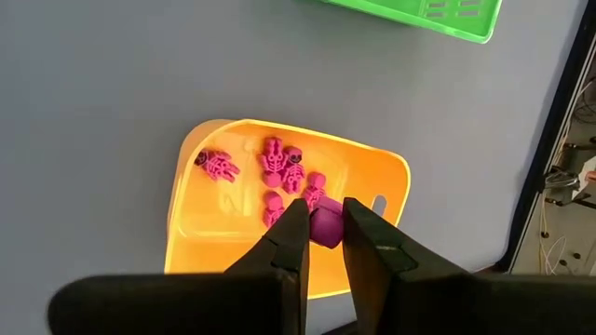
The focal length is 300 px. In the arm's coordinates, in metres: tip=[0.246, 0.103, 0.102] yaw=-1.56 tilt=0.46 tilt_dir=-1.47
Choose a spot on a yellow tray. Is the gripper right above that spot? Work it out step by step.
Yellow tray: pixel (200, 233)
Where the gripper would land: (240, 149)
Offset right in the picture ≈ -0.032 m
Offset up in the picture ≈ -0.055 m
Picture right, in the arm's axes = (cos(yaw), sin(yaw)) = (cos(-1.56), sin(-1.56)) = (0.011, -1.000)
Picture up, in the arm's axes = (-sin(yaw), cos(yaw)) = (1.000, 0.011)
Move = offset right × picture right + offset up × picture up = -0.032 × (0.011, -1.000) + (-0.055) × (1.000, 0.011) = (-0.055, 0.031) m
Goal = tip + move = (0.246, 0.103) + (-0.055, 0.031) = (0.191, 0.134) m
Distance to move = √((-0.055)² + 0.031²) = 0.063 m
Lined up (within 0.02 m)? 0.063 ≥ 0.02, so no
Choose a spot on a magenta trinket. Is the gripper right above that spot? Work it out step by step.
Magenta trinket: pixel (325, 224)
Where the gripper would land: (240, 149)
Offset right in the picture ≈ -0.007 m, ignoring height (the point only appears right of the landing spot because of the viewpoint)
Offset up in the picture ≈ 0.004 m
Picture right, in the arm's axes = (cos(yaw), sin(yaw)) = (cos(-1.56), sin(-1.56)) = (0.011, -1.000)
Picture up, in the arm's axes = (-sin(yaw), cos(yaw)) = (1.000, 0.011)
Move = offset right × picture right + offset up × picture up = -0.007 × (0.011, -1.000) + 0.004 × (1.000, 0.011) = (0.004, 0.007) m
Goal = tip + move = (0.246, 0.103) + (0.004, 0.007) = (0.250, 0.110) m
Distance to move = √(0.004² + 0.007²) = 0.008 m
Lined up (within 0.02 m)? 0.008 < 0.02, so yes
